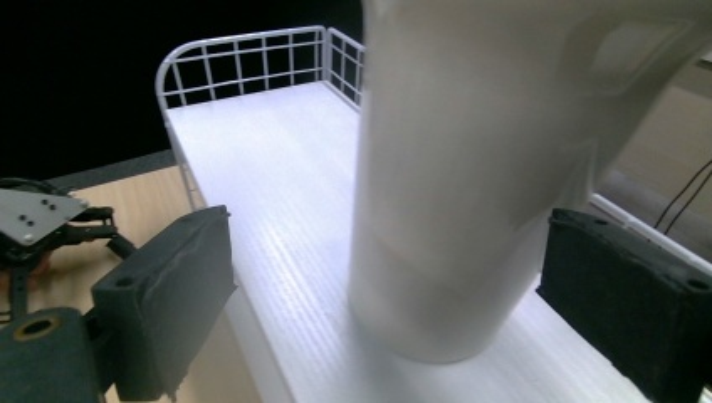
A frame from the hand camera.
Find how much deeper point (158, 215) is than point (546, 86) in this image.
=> 40.7 centimeters
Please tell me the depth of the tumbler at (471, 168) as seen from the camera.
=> 10.1 centimeters
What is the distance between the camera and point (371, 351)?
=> 15.9 centimeters
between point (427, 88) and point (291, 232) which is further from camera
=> point (291, 232)
